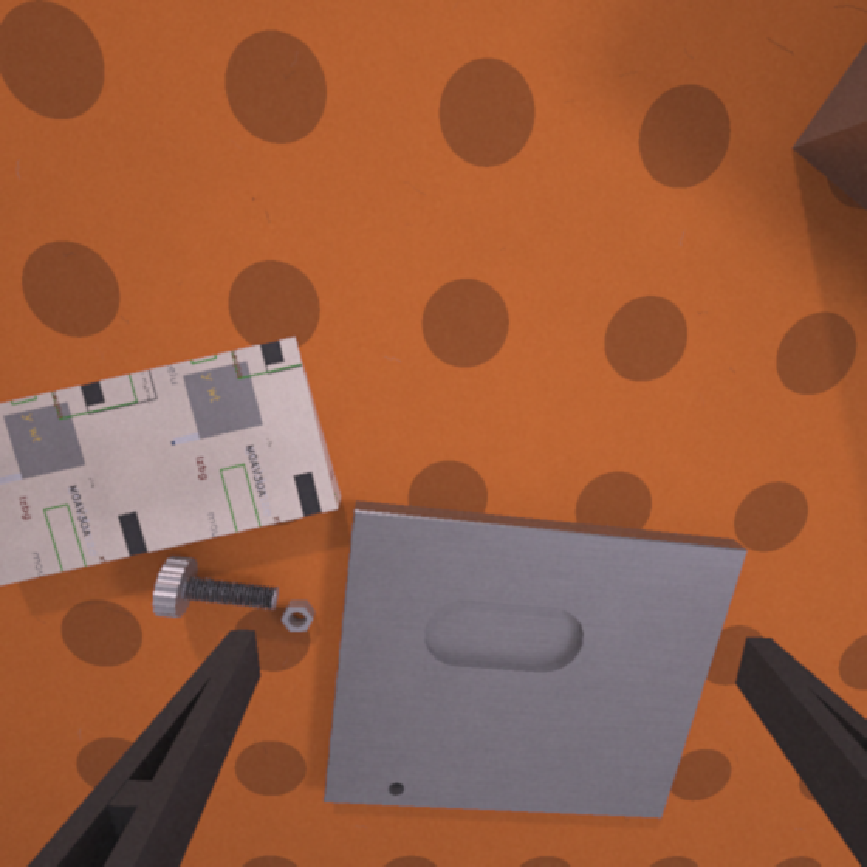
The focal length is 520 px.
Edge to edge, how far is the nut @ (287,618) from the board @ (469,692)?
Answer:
0.4 in
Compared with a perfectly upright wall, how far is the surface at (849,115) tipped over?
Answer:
0 deg
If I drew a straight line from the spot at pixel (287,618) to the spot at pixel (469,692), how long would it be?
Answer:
2.8 in
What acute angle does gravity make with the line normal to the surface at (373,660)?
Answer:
0 deg
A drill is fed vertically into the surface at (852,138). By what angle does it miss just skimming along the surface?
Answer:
0 deg
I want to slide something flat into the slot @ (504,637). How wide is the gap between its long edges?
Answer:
1.1 in
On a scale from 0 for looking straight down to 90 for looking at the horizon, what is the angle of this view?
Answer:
16 deg
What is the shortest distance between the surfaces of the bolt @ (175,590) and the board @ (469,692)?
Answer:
0.9 in
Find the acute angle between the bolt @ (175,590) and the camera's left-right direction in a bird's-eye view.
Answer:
10 deg
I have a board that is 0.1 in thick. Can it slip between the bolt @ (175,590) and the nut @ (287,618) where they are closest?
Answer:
Yes
